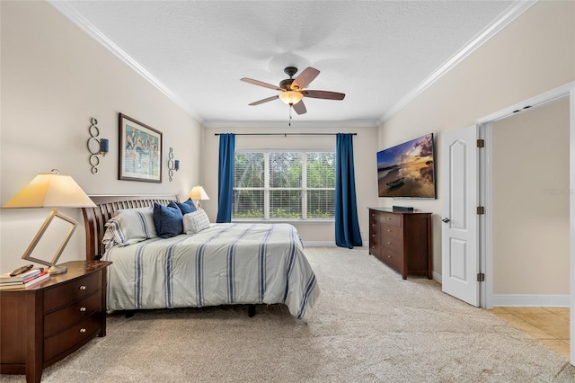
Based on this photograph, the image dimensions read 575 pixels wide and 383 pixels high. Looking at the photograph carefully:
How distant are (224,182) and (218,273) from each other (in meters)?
3.42

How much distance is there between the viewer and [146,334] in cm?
222

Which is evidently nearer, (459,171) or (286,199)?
(459,171)

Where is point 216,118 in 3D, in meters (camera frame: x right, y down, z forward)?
(-1.50, -1.56, 5.46)

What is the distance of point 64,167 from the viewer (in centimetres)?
227

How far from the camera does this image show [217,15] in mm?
2312

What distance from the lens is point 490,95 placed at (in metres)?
2.64

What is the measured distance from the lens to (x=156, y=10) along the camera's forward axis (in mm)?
2252

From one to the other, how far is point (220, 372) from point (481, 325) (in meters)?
2.34

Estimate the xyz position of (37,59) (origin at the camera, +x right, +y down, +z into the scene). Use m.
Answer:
(-1.97, -1.04, 2.02)

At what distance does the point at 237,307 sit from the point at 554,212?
12.0 ft

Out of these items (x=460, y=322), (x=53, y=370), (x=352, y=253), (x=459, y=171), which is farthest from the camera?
(x=352, y=253)

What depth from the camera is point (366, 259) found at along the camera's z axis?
4.67 metres

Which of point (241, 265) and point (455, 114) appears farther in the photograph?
point (455, 114)

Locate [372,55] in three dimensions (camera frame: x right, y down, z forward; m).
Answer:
(0.99, -1.59, 2.99)

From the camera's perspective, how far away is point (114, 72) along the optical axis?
2895 mm

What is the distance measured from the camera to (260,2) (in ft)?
7.08

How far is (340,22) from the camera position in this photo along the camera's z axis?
2414 mm

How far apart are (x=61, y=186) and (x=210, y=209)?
13.2 feet

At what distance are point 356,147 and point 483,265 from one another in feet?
11.7

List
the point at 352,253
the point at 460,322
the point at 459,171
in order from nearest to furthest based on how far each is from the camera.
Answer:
the point at 460,322 < the point at 459,171 < the point at 352,253

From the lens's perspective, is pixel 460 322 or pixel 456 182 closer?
pixel 460 322

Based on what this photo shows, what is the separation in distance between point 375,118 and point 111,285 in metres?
5.34
